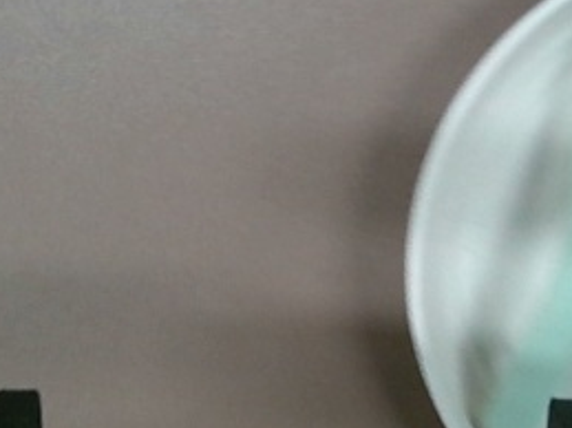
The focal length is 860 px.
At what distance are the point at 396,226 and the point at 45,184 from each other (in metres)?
0.116

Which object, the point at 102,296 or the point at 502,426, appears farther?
the point at 102,296

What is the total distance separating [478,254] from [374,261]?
0.034 m

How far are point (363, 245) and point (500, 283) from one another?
1.78 inches

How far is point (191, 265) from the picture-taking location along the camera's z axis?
288mm

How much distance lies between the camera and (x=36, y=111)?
286 mm

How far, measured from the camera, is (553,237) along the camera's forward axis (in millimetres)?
260

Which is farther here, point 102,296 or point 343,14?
point 102,296

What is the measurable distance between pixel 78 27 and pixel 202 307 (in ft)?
0.330

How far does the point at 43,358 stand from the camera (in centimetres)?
29.8

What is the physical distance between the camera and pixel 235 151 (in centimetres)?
28.1

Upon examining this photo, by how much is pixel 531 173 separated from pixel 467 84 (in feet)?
0.127

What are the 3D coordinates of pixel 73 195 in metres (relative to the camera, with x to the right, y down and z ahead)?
(-0.069, -0.007, 0.289)

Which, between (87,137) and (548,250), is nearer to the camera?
(548,250)

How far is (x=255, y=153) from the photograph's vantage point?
0.918 ft

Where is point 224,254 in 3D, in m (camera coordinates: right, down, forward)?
(-0.020, 0.013, 0.286)

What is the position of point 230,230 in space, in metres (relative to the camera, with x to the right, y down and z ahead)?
(-0.018, 0.005, 0.285)

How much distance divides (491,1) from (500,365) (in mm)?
114

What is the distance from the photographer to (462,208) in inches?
10.46

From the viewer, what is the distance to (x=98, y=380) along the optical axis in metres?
0.297

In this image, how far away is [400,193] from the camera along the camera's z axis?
27.7cm
